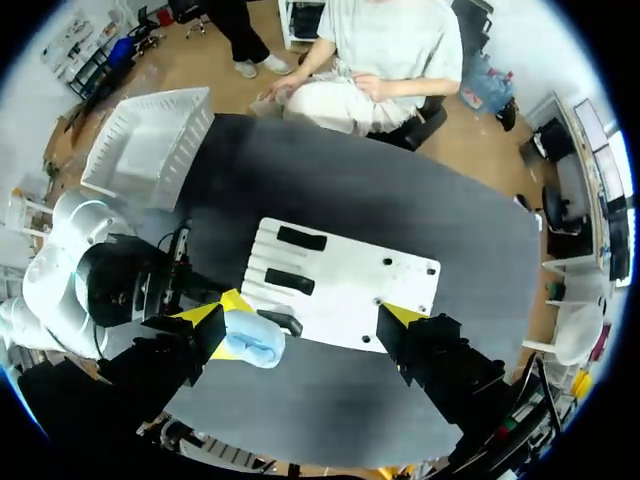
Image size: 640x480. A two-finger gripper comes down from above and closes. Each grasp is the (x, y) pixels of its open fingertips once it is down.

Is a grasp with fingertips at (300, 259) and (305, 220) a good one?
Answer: Yes

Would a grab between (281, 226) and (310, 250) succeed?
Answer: No

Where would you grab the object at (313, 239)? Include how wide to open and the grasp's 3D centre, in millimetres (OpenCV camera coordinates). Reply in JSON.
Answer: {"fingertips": [[298, 254], [306, 226]], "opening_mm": 41, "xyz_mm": [-9, 10, 301]}

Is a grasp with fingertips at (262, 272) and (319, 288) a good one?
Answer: Yes

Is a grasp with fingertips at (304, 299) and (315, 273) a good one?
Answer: Yes

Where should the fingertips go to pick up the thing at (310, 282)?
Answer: [[286, 294], [294, 266]]

